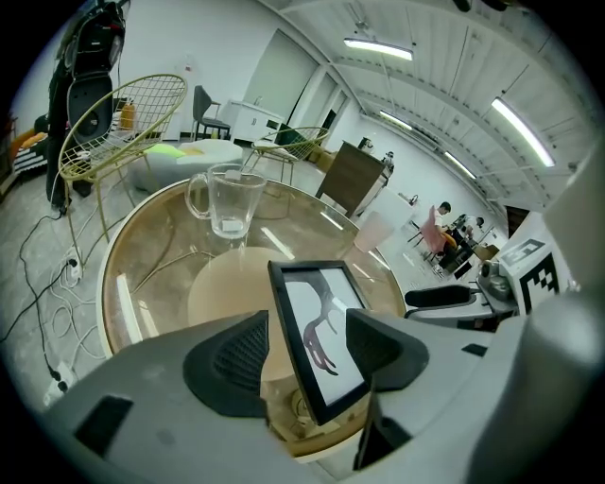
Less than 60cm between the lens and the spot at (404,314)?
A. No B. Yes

B. Yes

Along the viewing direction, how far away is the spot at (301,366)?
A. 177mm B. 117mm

B. 117mm

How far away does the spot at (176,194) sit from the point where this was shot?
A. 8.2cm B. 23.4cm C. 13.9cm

B. 23.4cm

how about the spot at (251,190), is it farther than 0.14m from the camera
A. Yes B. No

A. Yes

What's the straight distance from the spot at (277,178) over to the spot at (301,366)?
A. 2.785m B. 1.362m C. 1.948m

C. 1.948m

